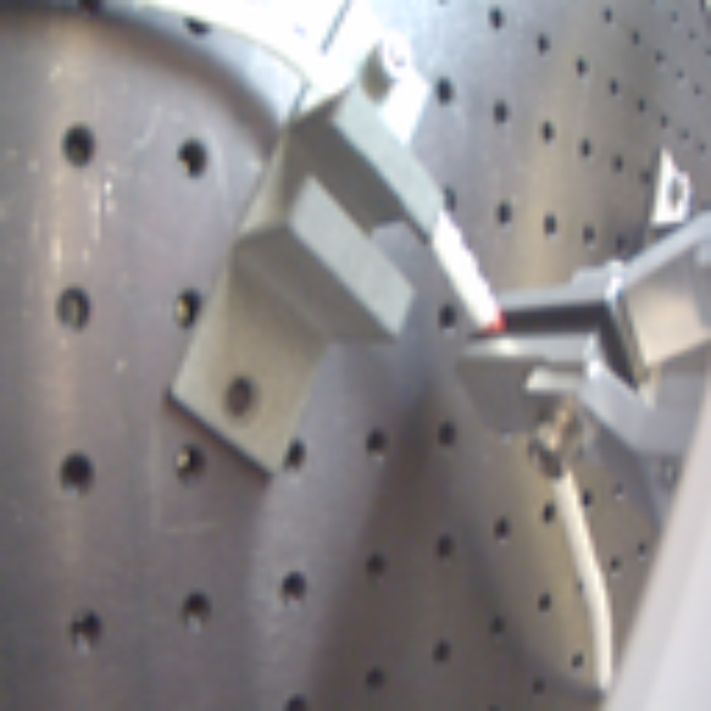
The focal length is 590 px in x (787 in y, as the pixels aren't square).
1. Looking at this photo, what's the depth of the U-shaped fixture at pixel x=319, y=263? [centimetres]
~10.5 cm
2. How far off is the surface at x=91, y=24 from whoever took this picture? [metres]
~0.102 m
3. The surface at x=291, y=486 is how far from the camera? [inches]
~5.2 in
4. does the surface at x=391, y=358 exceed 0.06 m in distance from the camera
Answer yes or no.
Yes
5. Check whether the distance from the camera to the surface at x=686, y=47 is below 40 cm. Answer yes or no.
Yes
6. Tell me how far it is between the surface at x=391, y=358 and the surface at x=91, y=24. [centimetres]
~9.2 cm
